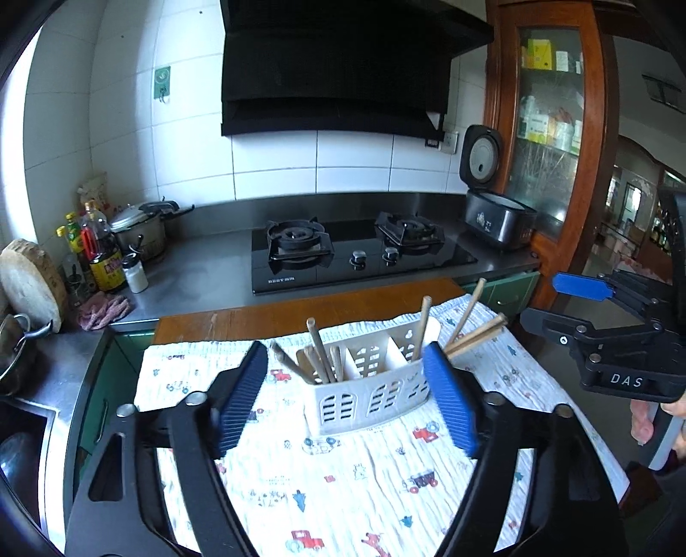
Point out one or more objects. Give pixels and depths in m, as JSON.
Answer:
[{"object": "printed cloth", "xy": [343, 479], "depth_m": 0.272}, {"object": "white caddy", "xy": [370, 392], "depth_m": 0.288}, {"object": "desk", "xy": [266, 312], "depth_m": 0.569}]

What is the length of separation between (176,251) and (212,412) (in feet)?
3.122

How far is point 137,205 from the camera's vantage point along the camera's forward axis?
27.26 inches

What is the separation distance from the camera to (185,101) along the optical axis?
0.671 m

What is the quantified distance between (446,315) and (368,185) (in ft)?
2.357

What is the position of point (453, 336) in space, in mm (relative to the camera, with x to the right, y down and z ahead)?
(128, 71, 292)

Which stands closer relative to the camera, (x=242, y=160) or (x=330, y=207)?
(x=242, y=160)

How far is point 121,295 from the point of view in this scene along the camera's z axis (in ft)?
1.771

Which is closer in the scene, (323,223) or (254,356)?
(254,356)

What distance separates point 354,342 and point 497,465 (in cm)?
27.9

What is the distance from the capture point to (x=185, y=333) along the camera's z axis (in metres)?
0.484

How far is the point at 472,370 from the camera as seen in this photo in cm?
43.6

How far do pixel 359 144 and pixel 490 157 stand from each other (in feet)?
2.002

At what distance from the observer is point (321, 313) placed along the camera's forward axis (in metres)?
0.574

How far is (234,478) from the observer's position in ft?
0.836

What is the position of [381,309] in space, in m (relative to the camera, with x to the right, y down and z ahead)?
(0.080, 0.074, 0.596)

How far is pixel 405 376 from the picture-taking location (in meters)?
0.296

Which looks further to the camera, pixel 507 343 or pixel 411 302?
pixel 411 302
